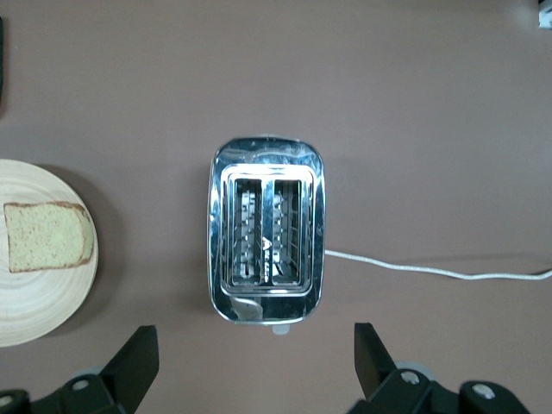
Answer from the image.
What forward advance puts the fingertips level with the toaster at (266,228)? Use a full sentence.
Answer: Counting only the direction the gripper points, the toaster at (266,228) is ahead of the jaw tips by 27.5 centimetres.
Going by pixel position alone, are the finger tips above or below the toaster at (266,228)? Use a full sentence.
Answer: The finger tips appear below the toaster at (266,228) in the picture.
